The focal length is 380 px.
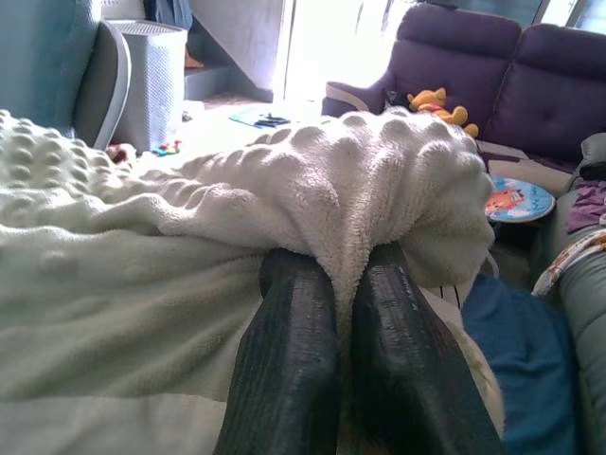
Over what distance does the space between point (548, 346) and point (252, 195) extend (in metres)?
1.01

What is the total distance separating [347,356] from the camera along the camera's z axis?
0.230 feet

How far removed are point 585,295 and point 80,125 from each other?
3.673 ft

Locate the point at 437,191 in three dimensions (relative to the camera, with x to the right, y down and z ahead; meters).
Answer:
(0.035, -0.008, 0.098)

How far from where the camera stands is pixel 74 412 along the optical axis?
0.293 ft

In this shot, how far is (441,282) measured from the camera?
0.12 metres

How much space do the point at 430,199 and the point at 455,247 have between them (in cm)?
2.6

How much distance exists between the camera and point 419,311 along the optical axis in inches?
2.53

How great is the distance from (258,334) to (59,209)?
0.12 metres

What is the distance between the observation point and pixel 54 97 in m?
0.64

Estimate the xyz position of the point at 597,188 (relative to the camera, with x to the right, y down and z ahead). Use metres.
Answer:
(0.871, -0.106, 1.121)

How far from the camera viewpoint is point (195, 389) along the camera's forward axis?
0.305 ft

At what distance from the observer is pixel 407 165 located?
9.6 cm

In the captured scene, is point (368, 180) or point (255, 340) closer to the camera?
point (255, 340)

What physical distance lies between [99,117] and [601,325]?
41.33 inches

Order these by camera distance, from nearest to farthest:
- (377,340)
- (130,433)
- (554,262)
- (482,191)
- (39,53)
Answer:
(377,340) < (130,433) < (482,191) < (39,53) < (554,262)

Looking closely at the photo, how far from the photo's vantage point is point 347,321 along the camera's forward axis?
0.233 ft

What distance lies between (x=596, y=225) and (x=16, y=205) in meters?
1.24

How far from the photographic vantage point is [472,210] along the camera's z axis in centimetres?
11.0

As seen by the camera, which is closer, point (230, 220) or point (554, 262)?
point (230, 220)

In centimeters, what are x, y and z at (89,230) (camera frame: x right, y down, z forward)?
(-6.9, 0.2, 12.4)

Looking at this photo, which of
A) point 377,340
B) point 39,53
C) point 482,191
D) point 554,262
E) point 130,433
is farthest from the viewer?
point 554,262

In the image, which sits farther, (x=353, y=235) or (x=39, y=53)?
(x=39, y=53)
